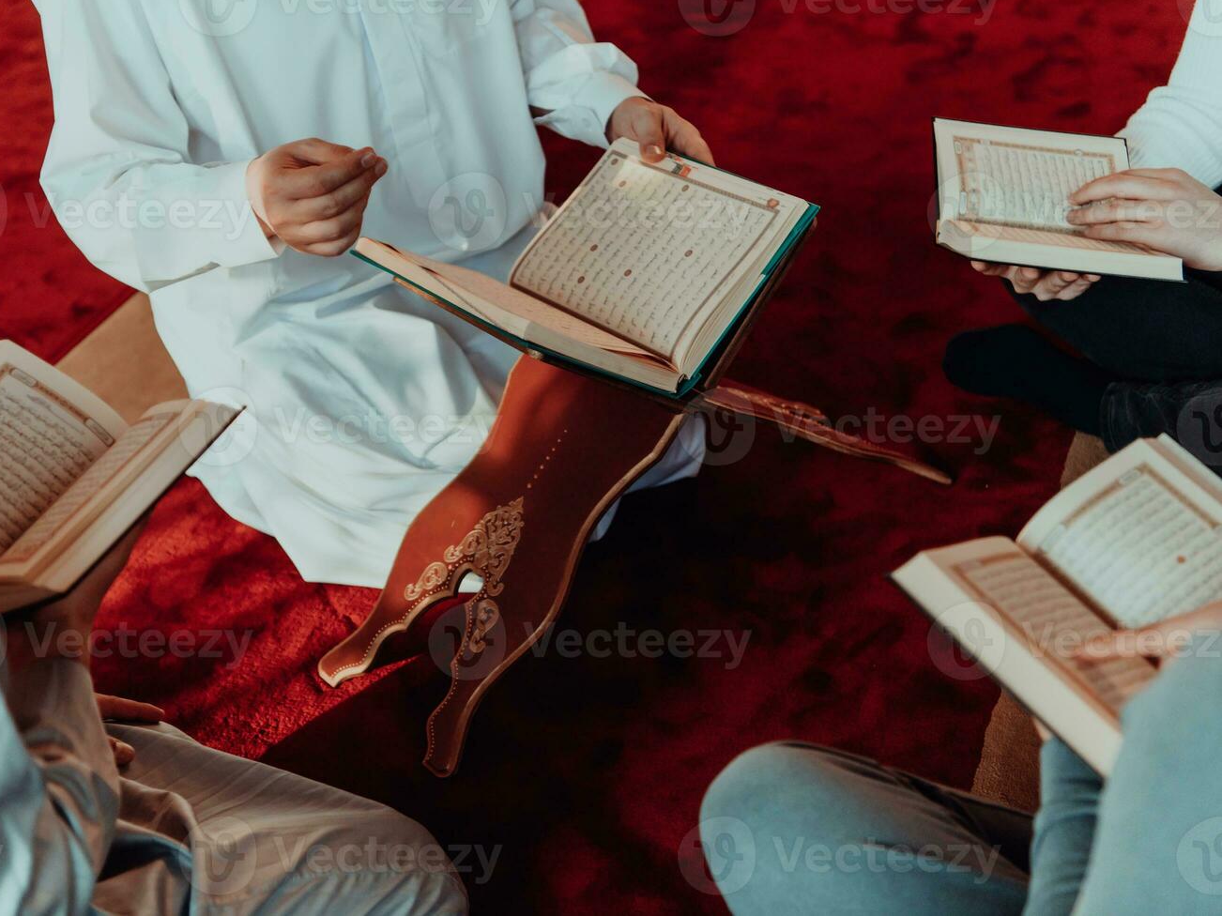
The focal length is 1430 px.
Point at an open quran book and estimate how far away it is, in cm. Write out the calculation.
Location: (628, 272)
Edge pixels: (358, 255), (805, 231)
Apparent size = sqrt((805 - 358)**2 + (255 - 231)**2) = 448 px
Real size ~ 30.4 cm
Distance = focal length * real size / apparent size = 1430 * 30.4 / 448 = 97.0 cm
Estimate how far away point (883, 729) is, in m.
1.081
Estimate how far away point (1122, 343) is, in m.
1.074
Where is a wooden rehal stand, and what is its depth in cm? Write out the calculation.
Location: (541, 522)
Edge pixels: (331, 681), (734, 384)
Apparent size = sqrt((734 - 331)**2 + (681 - 384)**2) = 501 px
Real size ~ 37.7 cm
Distance = focal length * real size / apparent size = 1430 * 37.7 / 501 = 107.6 cm
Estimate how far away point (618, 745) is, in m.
1.104
